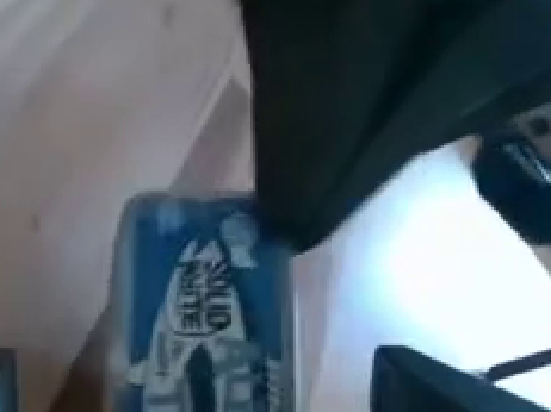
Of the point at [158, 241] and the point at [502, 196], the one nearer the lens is the point at [158, 241].
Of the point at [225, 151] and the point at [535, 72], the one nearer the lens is the point at [535, 72].
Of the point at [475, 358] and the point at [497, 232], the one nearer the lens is the point at [475, 358].
